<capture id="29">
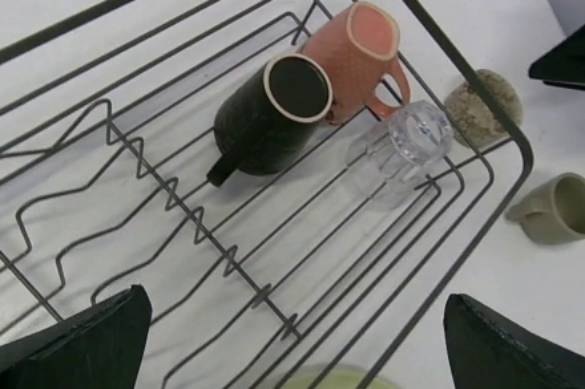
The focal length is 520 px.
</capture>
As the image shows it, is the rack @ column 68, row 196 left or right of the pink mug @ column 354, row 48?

Left.

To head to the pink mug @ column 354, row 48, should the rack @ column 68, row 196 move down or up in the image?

Up.

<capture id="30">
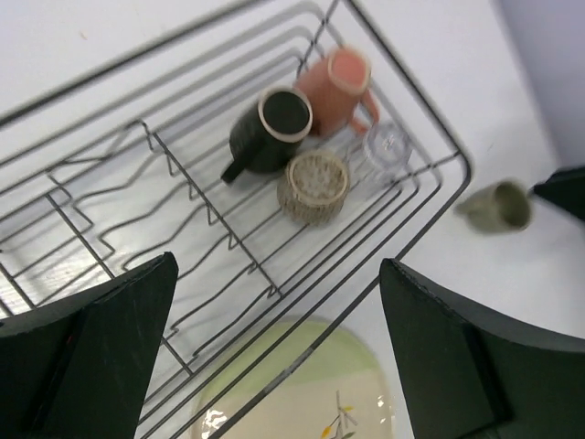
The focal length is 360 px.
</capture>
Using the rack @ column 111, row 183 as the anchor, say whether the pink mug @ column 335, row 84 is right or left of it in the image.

Right.

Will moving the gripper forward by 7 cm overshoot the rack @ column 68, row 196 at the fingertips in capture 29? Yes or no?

No.

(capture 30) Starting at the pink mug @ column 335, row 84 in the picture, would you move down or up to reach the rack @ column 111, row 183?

Down.

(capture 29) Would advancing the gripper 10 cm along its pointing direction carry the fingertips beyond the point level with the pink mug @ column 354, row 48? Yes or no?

No.

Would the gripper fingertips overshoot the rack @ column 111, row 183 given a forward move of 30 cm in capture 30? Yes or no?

Yes.

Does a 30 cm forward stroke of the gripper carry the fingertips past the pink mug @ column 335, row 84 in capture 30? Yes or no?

Yes.

